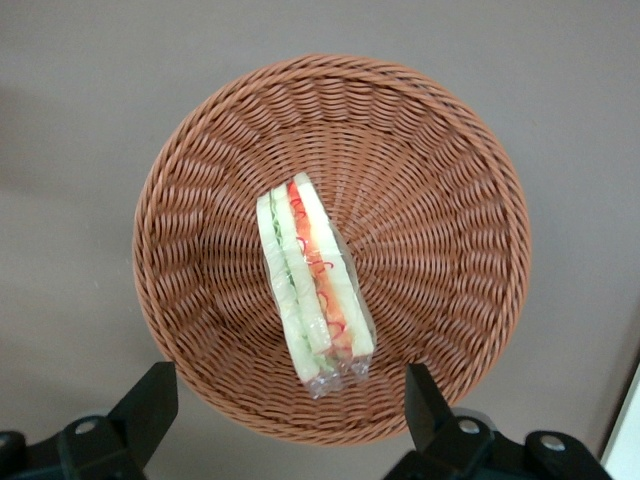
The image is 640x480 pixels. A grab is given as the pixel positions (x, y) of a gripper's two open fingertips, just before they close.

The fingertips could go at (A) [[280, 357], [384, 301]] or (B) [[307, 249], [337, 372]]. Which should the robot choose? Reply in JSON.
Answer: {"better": "A", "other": "slips"}

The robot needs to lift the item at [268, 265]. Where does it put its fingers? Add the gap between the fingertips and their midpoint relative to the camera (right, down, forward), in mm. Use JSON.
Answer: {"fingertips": [[268, 344], [378, 279]], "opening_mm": 82, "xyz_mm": [0, 42, 244]}

